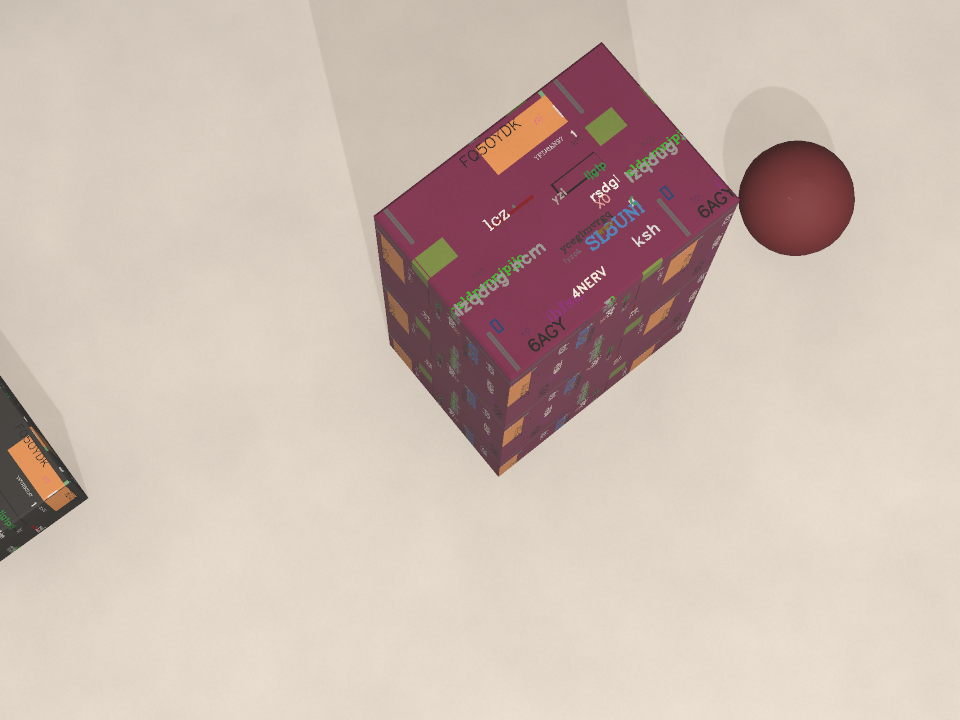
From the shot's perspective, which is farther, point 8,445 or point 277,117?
point 277,117

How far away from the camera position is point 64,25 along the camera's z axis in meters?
0.79

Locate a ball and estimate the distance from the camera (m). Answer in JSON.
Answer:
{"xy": [796, 198], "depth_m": 0.730}

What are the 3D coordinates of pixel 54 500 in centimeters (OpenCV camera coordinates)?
(-15.1, 5.0, 71.5)

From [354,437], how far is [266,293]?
0.07 meters

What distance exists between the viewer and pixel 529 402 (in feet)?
2.13

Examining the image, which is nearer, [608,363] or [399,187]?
[608,363]

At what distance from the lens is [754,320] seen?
0.76 metres

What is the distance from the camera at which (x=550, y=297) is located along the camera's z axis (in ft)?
1.96

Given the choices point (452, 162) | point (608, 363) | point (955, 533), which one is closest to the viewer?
point (452, 162)

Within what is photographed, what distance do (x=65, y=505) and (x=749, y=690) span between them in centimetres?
25.6

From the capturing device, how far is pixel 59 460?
2.401ft

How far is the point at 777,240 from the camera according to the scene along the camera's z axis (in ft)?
2.43

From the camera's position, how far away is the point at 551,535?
0.74 meters

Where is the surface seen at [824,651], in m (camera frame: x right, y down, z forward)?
(0.125, 0.106, 0.734)

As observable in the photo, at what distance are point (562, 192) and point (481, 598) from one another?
19.3 cm

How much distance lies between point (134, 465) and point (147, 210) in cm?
9.9

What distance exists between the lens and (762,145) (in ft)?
2.56
